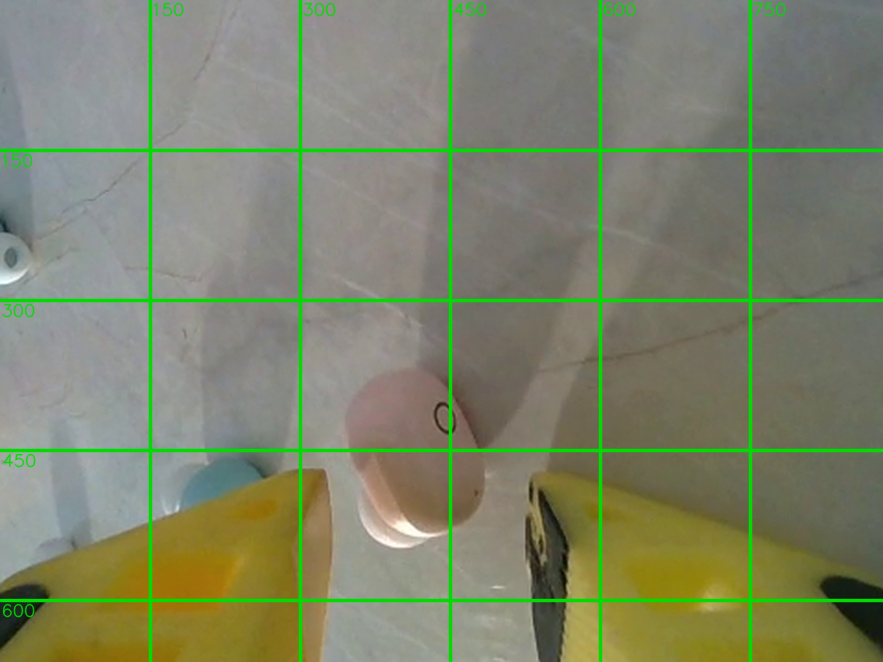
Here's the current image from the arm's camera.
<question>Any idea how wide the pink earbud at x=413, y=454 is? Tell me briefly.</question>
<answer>Looks like 1.7 centimeters.</answer>
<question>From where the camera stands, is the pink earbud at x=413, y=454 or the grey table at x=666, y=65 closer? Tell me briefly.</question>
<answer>Going with the grey table.</answer>
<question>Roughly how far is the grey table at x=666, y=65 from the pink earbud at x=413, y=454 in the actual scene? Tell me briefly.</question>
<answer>5.5 centimeters or so.</answer>
